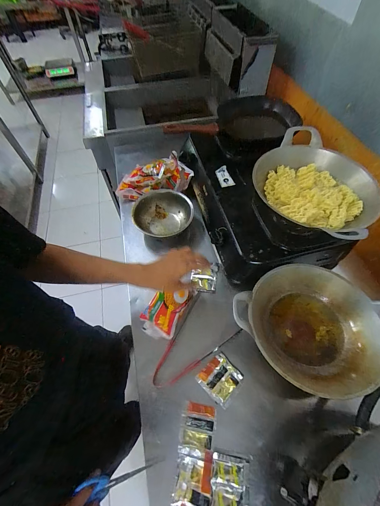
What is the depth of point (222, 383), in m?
0.512
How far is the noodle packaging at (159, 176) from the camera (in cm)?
80.1
